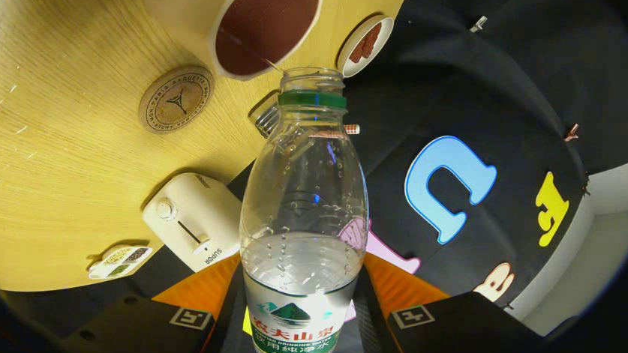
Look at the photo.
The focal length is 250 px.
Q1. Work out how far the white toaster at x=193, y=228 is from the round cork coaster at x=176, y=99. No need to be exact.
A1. approximately 204 mm

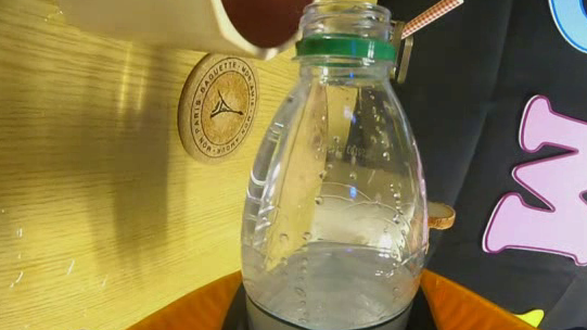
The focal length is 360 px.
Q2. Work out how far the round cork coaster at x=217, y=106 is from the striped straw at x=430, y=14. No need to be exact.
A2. approximately 250 mm

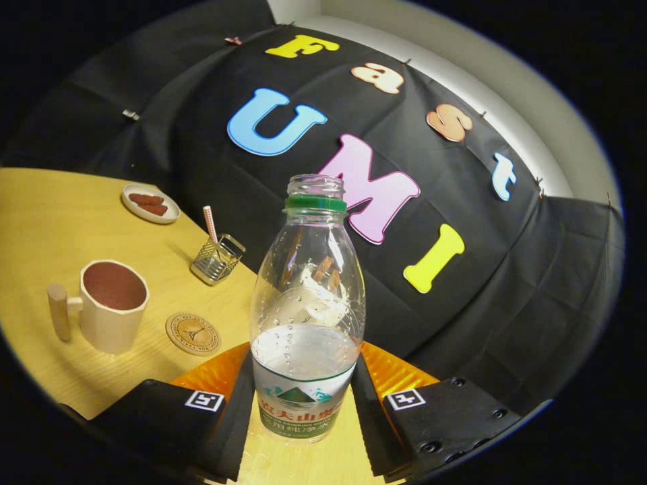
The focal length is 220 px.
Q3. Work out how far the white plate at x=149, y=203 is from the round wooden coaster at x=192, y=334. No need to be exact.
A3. approximately 559 mm

